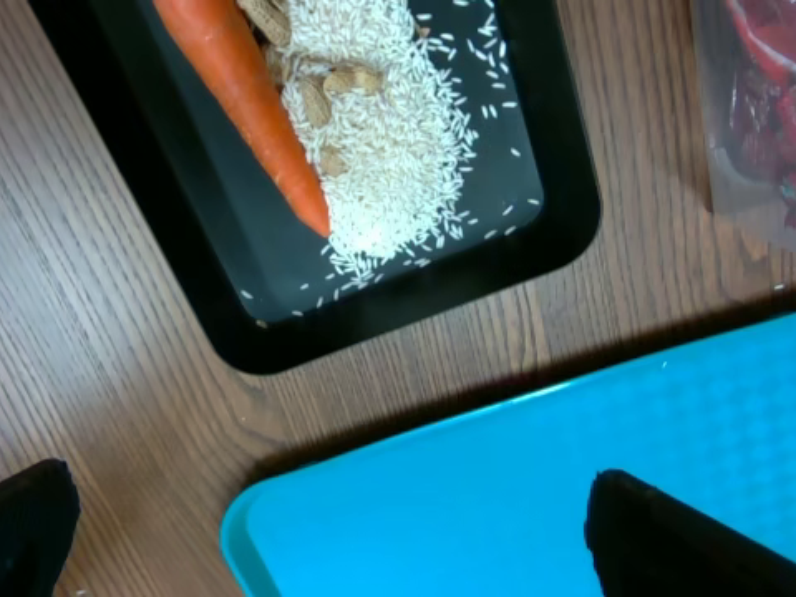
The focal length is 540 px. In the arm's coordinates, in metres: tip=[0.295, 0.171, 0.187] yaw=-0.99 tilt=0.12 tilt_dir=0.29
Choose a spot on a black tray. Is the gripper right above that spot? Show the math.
Black tray: pixel (178, 150)
Spot straight below the gripper: (320, 238)
Error right in the picture ≈ -0.070 m
Error up in the picture ≈ 0.043 m
Picture right, in the arm's axes = (cos(yaw), sin(yaw)) = (cos(-0.99), sin(-0.99)) = (0.549, -0.836)
Picture up, in the arm's axes = (-sin(yaw), cos(yaw)) = (0.836, 0.549)
Move = error right × picture right + error up × picture up = -0.070 × (0.549, -0.836) + 0.043 × (0.836, 0.549) = (-0.002, 0.082) m
Goal = tip + move = (0.295, 0.171) + (-0.002, 0.082) = (0.293, 0.253) m
Distance to move = √((-0.002)² + 0.082²) = 0.082 m
Lined up (within 0.02 m)? 0.082 ≥ 0.02, so no
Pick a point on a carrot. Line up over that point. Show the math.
Carrot: pixel (204, 24)
Spot straight below the gripper: (320, 238)
Error right in the picture ≈ -0.048 m
Error up in the picture ≈ 0.095 m
Picture right, in the arm's axes = (cos(yaw), sin(yaw)) = (cos(-0.99), sin(-0.99)) = (0.549, -0.836)
Picture up, in the arm's axes = (-sin(yaw), cos(yaw)) = (0.836, 0.549)
Move = error right × picture right + error up × picture up = -0.048 × (0.549, -0.836) + 0.095 × (0.836, 0.549) = (0.053, 0.092) m
Goal = tip + move = (0.295, 0.171) + (0.053, 0.092) = (0.348, 0.263) m
Distance to move = √(0.053² + 0.092²) = 0.106 m
Already lined up (within 0.02 m)? 0.106 ≥ 0.02, so no
